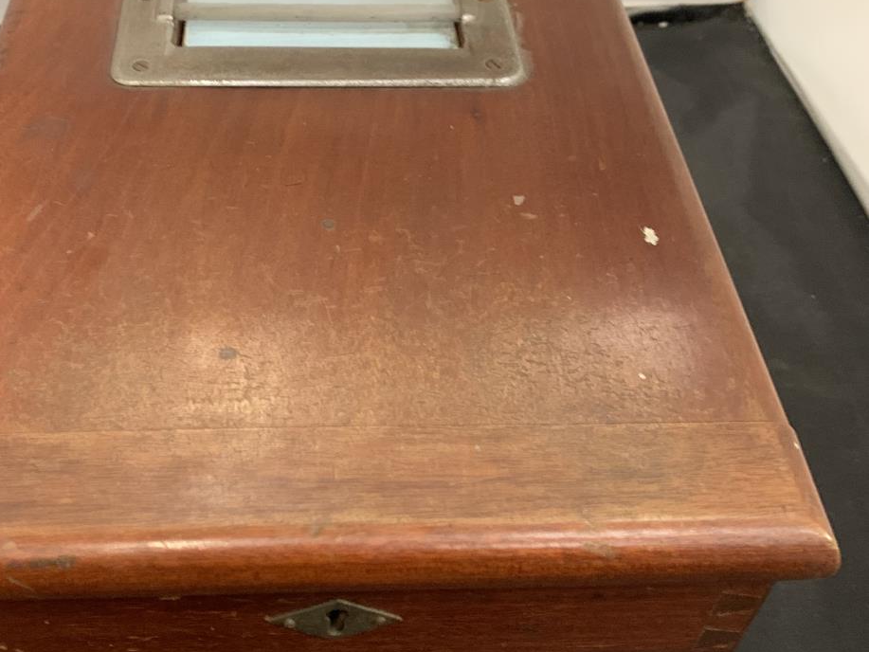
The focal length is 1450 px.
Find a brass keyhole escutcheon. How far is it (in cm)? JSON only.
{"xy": [334, 620], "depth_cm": 38.1}
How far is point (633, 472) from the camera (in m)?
0.363
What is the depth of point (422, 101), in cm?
46.5
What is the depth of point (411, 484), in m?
0.361
